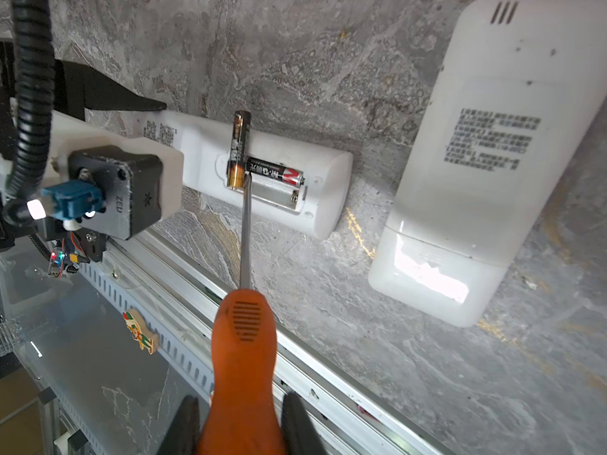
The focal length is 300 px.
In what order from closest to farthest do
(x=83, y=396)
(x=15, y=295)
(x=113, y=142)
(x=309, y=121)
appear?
(x=113, y=142) < (x=309, y=121) < (x=83, y=396) < (x=15, y=295)

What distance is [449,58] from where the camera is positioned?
14.5 centimetres

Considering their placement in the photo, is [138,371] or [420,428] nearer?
[420,428]

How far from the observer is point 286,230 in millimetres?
213

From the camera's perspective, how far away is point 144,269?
0.296 metres

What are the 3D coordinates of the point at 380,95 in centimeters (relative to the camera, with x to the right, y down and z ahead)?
(3.7, -6.4, 17.2)

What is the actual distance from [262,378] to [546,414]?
16.6 cm

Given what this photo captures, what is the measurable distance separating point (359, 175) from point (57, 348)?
598mm

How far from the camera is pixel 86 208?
0.362 feet

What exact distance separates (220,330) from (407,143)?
131 mm

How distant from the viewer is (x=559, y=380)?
0.173 meters

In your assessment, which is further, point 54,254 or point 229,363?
point 54,254

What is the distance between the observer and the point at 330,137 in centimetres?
18.6

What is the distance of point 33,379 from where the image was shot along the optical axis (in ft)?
1.863

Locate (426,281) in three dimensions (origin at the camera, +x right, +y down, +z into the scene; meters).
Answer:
(0.059, 0.026, 0.169)

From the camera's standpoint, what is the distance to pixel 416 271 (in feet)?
0.557

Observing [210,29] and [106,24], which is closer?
[210,29]

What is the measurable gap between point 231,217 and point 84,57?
0.216 m

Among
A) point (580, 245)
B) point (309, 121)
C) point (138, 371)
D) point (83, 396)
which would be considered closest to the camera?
point (580, 245)

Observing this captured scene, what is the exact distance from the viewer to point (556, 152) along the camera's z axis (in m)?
0.140

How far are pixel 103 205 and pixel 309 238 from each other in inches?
5.04

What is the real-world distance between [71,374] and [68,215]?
537mm

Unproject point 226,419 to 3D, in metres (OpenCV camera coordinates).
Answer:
(-0.020, 0.046, 0.072)
